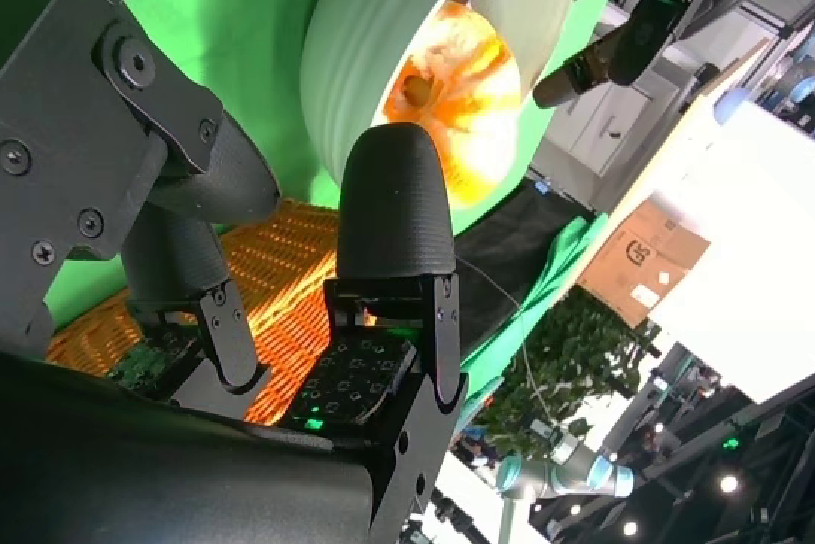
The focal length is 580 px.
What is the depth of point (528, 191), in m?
1.312
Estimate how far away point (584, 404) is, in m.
4.206
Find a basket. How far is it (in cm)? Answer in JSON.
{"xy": [280, 257], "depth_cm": 37.4}
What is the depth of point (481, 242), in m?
1.242
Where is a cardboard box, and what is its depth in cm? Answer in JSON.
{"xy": [648, 252], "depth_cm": 214.0}
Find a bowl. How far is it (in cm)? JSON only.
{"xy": [370, 17], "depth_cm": 29.0}
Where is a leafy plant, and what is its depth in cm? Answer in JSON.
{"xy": [586, 353], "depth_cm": 401.9}
